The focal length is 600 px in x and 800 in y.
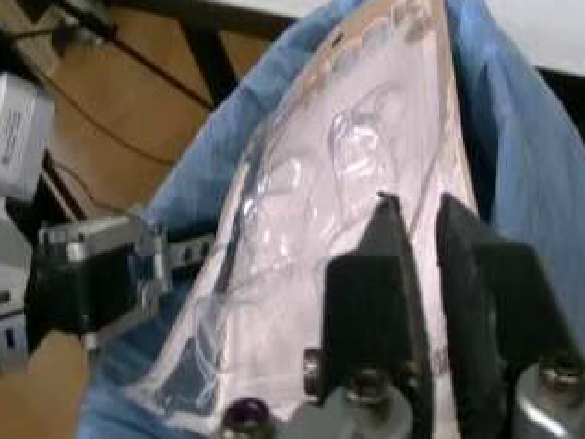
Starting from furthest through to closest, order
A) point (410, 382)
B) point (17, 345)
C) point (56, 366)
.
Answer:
point (56, 366) → point (17, 345) → point (410, 382)

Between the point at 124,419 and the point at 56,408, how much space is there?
4.835ft

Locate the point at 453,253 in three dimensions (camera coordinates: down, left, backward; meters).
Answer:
(0.005, -0.034, -0.123)

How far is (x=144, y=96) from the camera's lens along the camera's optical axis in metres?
2.193

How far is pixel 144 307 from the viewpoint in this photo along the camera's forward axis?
1.013ft

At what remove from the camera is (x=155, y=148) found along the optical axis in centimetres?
197.7

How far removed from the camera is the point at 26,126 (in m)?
0.295

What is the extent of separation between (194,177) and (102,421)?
106 millimetres

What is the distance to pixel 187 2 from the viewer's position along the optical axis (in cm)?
59.9

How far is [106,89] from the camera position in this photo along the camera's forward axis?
7.723 feet

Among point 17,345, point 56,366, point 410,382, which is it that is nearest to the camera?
point 410,382

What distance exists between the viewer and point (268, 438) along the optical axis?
0.081 meters

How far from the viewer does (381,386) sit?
86mm

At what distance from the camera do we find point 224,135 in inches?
13.02

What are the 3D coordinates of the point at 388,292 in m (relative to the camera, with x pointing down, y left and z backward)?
(0.009, -0.017, -0.103)

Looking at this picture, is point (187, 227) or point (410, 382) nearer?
point (410, 382)

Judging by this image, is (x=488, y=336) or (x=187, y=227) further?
(x=187, y=227)

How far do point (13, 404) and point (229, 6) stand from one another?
1.492m

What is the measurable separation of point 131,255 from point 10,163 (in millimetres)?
62

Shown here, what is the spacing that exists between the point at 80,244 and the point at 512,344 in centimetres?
23.6

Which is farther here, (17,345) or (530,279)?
(17,345)

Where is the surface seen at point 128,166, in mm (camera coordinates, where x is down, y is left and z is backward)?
(-126, 518, -1981)

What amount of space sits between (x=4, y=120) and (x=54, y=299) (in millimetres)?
65
